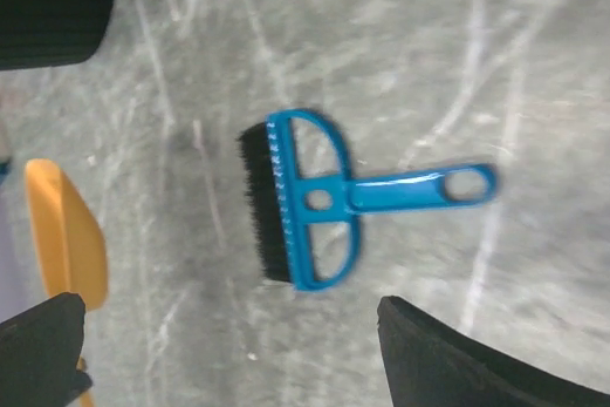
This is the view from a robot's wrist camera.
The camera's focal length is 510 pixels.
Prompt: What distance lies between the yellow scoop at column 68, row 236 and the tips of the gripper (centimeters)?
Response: 18.7 centimeters

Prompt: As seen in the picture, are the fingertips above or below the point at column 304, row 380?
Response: above

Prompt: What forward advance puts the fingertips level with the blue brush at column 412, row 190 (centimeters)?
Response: 9.5 centimeters

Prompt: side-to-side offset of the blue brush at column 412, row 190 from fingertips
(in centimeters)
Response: right by 8.5 centimeters

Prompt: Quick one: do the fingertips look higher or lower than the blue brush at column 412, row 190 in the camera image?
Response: lower

